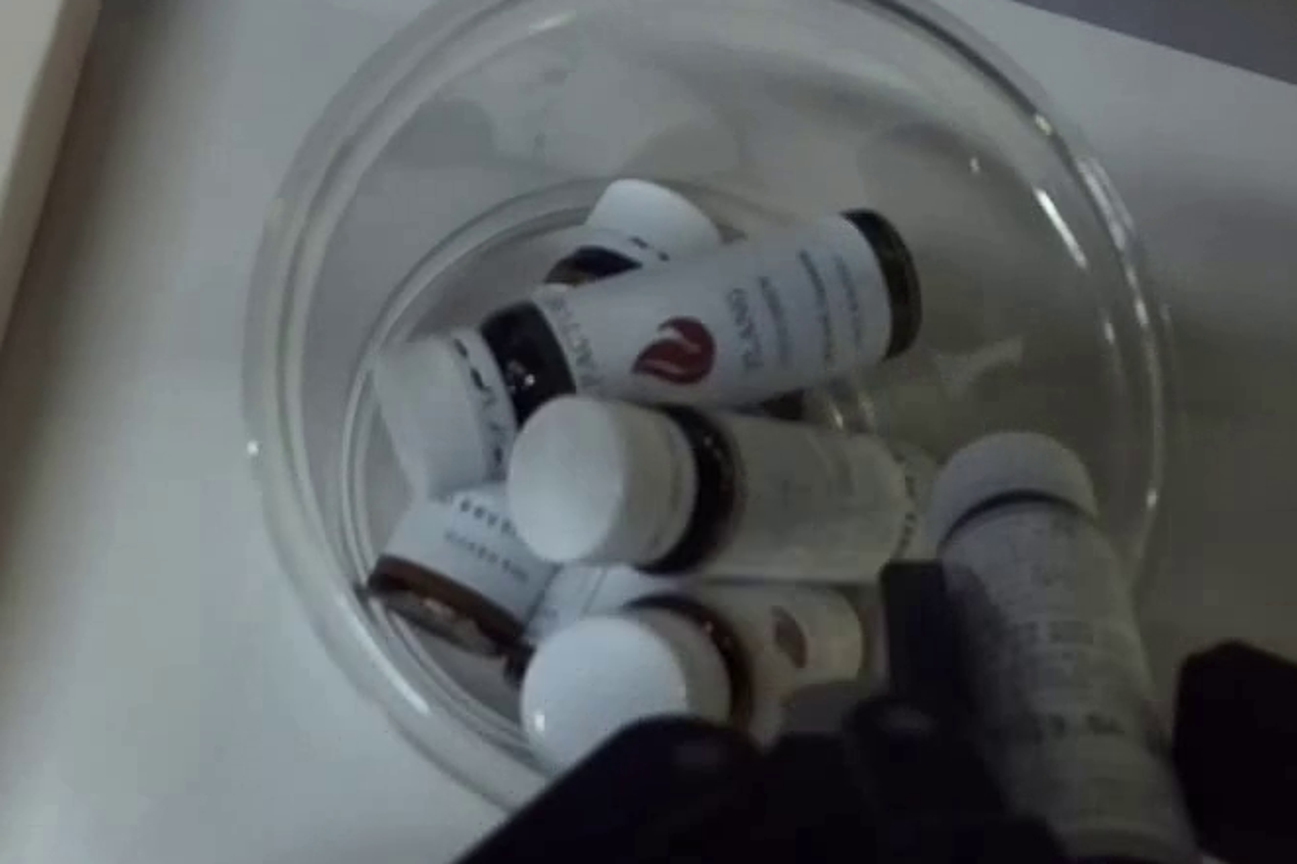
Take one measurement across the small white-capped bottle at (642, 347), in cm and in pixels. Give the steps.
True size ≈ 8.0 cm
Edges: (385, 422), (916, 268)
Size in pixels = √((916 − 385)² + (422 − 268)²) = 553 px
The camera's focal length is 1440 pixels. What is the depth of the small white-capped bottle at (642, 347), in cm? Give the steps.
Depth = focal length × true size / size in pixels = 1440 × 8.0 / 553 = 20.8 cm
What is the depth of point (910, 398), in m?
0.25
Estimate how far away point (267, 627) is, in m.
0.22
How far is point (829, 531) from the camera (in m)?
0.20
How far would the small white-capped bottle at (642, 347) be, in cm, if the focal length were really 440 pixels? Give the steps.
Depth = focal length × true size / size in pixels = 440 × 8.0 / 553 = 6.4 cm
